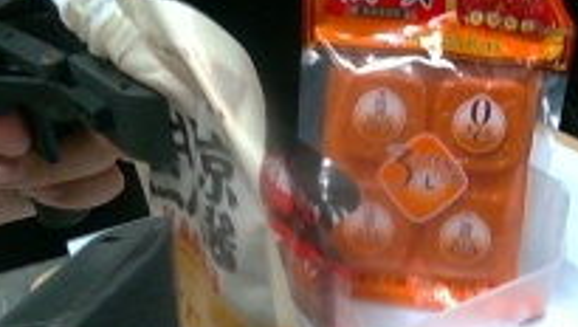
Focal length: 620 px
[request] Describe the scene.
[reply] A black gripper, with a hand's fingers visible behind it, is at the left beside a cream-coloured bag printed with large dark characters. To the right stands a shiny orange pack with four rounded sections and a diamond-shaped emblem in the middle. There is some red and black packaging between them, and the background is mostly dark.
[request] Could you estimate how far the pouch at <210, 241> is from the camera in centimeters? Answer in JSON.
[reply] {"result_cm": 16}
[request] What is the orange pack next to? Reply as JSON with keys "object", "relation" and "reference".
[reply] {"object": "orange pack", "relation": "next to", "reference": "cream bag with dark characters"}
[request] Estimate the camera's range to the orange snack pack at <427, 102>. [centimeters] Answer in JSON.
[reply] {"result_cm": 42}
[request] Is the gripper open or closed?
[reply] It looks closed, on a pale bag
[request] the depth at the surface at <545, 218> in centimeters? Answer in JSON.
[reply] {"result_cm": 41}
